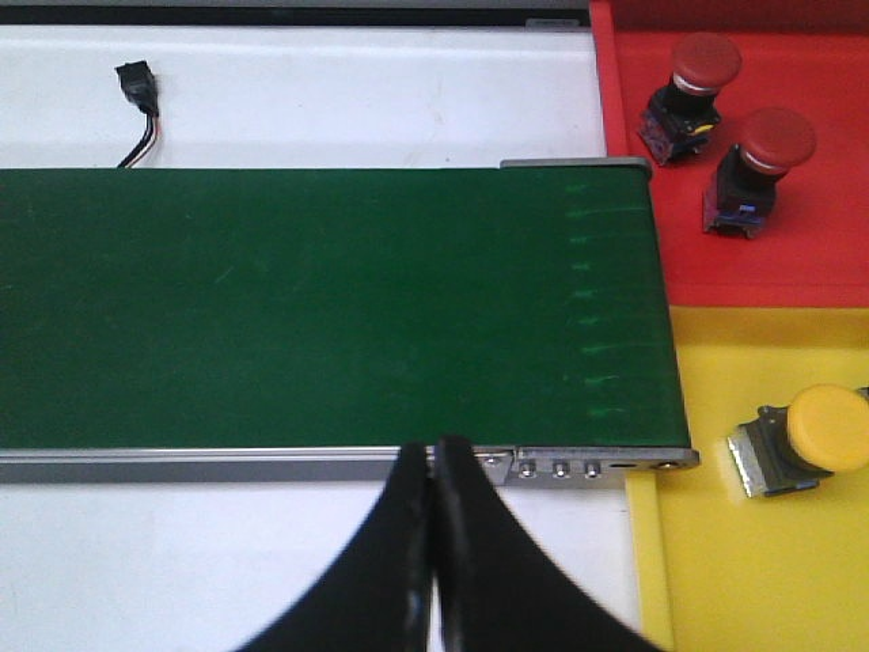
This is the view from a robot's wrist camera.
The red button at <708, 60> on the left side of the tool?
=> no
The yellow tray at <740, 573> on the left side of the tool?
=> no
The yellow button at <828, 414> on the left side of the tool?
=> no
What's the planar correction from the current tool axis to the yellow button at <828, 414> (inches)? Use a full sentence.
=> In the gripper's own frame, pointing the fingers straight at the yellow button at <828, 414> calls for a shift of 6.5 inches to the right and 2.8 inches down.
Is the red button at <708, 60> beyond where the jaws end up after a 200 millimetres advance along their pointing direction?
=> yes
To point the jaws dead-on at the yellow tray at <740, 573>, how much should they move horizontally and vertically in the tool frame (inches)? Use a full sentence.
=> Aligning the claw with the yellow tray at <740, 573> in the gripper's own frame takes 5.8 inches to the right and 6.5 inches down.
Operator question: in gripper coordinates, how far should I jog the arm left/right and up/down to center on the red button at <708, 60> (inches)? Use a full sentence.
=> In the tool frame, pointing the fingers straight at the red button at <708, 60> calls for a shift of 5.8 inches to the right and 2.7 inches up.
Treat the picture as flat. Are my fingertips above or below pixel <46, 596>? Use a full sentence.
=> The fingertips appear above pixel <46, 596> in the picture.
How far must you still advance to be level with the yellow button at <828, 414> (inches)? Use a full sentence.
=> Ignoring sideways offset, the yellow button at <828, 414> is ahead of the fingertips along the gripper's pointing direction by 6.1 inches.
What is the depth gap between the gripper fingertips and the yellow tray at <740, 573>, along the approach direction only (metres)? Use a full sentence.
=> Along the gripper's pointing direction, the yellow tray at <740, 573> lies ahead of the fingertips by 0.167 metres.
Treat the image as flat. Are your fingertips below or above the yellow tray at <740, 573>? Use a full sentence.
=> In the image, the fingertips are above the yellow tray at <740, 573>.
